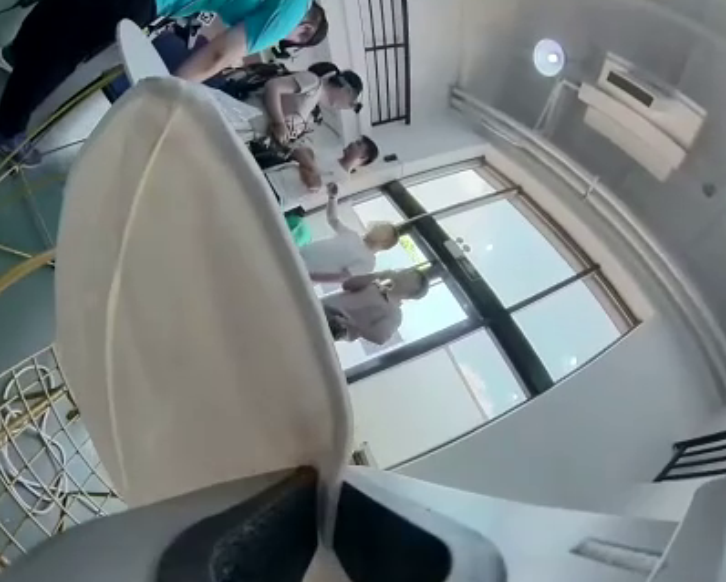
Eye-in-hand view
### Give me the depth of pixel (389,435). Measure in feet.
7.7

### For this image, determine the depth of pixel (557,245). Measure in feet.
11.9

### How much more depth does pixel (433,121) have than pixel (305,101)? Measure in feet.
11.3

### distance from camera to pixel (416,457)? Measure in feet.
6.9

